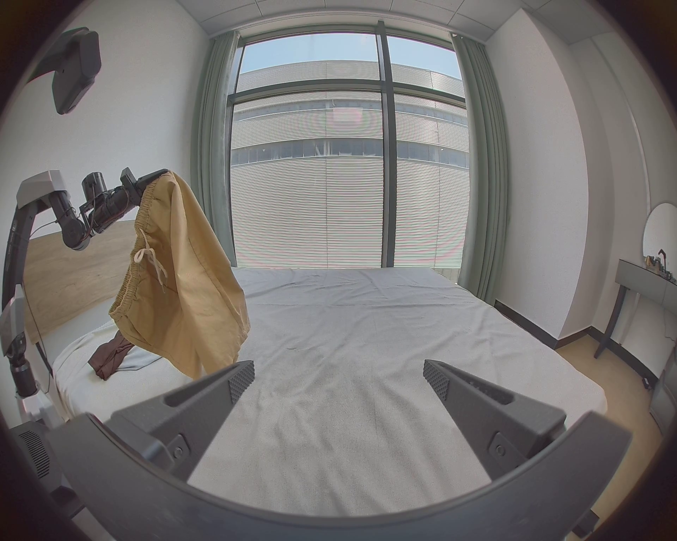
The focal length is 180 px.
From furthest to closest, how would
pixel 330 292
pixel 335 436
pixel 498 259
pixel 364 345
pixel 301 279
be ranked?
pixel 498 259 > pixel 301 279 > pixel 330 292 > pixel 364 345 > pixel 335 436

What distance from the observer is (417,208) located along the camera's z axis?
1412 mm

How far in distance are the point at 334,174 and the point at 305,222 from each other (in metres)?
0.48

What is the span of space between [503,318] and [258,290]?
4.068 feet

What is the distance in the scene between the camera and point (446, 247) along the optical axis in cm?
147.8

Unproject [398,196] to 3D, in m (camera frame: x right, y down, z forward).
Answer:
(0.490, -0.610, 1.390)

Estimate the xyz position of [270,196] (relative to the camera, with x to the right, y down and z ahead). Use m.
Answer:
(-0.587, -0.644, 1.473)

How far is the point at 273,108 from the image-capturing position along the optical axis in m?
1.28

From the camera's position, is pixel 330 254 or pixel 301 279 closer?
pixel 301 279

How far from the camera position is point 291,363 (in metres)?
0.48

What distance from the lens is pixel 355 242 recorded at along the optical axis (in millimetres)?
1577

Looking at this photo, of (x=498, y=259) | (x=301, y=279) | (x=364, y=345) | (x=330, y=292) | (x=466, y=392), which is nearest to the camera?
(x=466, y=392)

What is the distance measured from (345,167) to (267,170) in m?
0.69

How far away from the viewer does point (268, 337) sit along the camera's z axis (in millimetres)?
587

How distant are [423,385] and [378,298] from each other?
537mm

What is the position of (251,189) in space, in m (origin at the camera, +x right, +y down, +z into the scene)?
(-0.773, -0.722, 1.456)

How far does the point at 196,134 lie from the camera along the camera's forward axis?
3.679ft

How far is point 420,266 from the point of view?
59.83 inches

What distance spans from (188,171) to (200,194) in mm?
258

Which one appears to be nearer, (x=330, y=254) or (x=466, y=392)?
(x=466, y=392)

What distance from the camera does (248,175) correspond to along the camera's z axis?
4.680 ft

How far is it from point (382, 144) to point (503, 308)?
1837 millimetres

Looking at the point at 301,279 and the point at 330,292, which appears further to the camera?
the point at 301,279
